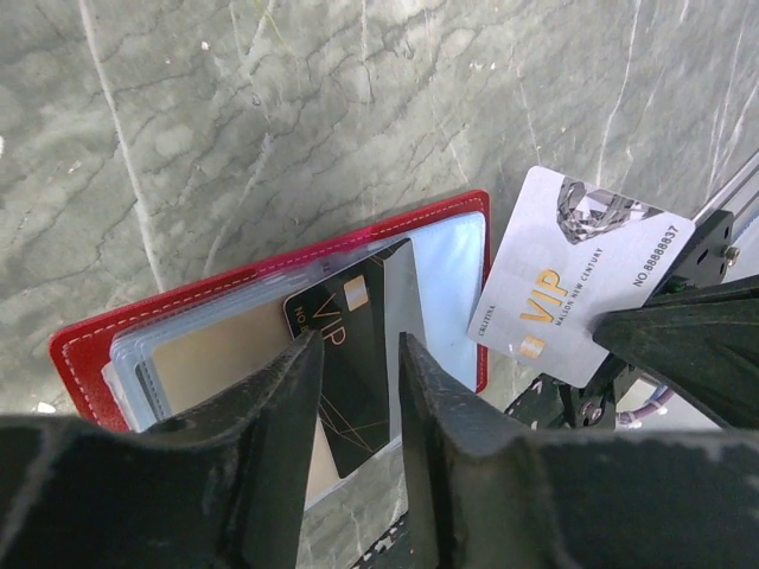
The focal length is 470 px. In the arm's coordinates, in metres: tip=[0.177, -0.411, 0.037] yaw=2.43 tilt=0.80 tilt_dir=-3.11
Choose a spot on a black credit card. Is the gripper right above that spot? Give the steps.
Black credit card: pixel (338, 296)
Where the gripper would land: (354, 328)
Gap right in the picture ≈ -0.006 m
Gap up in the picture ≈ 0.013 m
Picture right, in the arm's axes = (cos(yaw), sin(yaw)) = (cos(2.43), sin(2.43)) = (-0.757, 0.653)
Picture up, in the arm's axes = (-sin(yaw), cos(yaw)) = (-0.653, -0.757)
Move = gap right × picture right + gap up × picture up = -0.006 × (-0.757, 0.653) + 0.013 × (-0.653, -0.757) = (-0.004, -0.014) m
Target = tip + move = (0.177, -0.411) + (-0.004, -0.014) = (0.173, -0.425) m
Distance to move = √((-0.004)² + (-0.014)²) = 0.015 m
Lined up (within 0.02 m)? 0.015 < 0.02, so yes
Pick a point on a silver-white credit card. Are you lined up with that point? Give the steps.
Silver-white credit card: pixel (569, 273)
Where the gripper would land: (354, 328)
Gap right in the picture ≈ 0.072 m
Gap up in the picture ≈ 0.015 m
Picture right, in the arm's axes = (cos(yaw), sin(yaw)) = (cos(2.43), sin(2.43)) = (-0.757, 0.653)
Picture up, in the arm's axes = (-sin(yaw), cos(yaw)) = (-0.653, -0.757)
Move = gap right × picture right + gap up × picture up = 0.072 × (-0.757, 0.653) + 0.015 × (-0.653, -0.757) = (-0.064, 0.036) m
Target = tip + move = (0.177, -0.411) + (-0.064, 0.036) = (0.113, -0.375) m
Distance to move = √((-0.064)² + 0.036²) = 0.073 m
Lined up (within 0.02 m)? 0.073 ≥ 0.02, so no
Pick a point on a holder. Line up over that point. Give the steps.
Holder: pixel (178, 314)
Where the gripper would land: (354, 328)
Gap right in the picture ≈ -0.053 m
Gap up in the picture ≈ 0.016 m
Picture right, in the arm's axes = (cos(yaw), sin(yaw)) = (cos(2.43), sin(2.43)) = (-0.757, 0.653)
Picture up, in the arm's axes = (-sin(yaw), cos(yaw)) = (-0.653, -0.757)
Move = gap right × picture right + gap up × picture up = -0.053 × (-0.757, 0.653) + 0.016 × (-0.653, -0.757) = (0.030, -0.047) m
Target = tip + move = (0.177, -0.411) + (0.030, -0.047) = (0.207, -0.458) m
Distance to move = √(0.030² + (-0.047)²) = 0.056 m
Lined up already (within 0.02 m)? 0.056 ≥ 0.02, so no
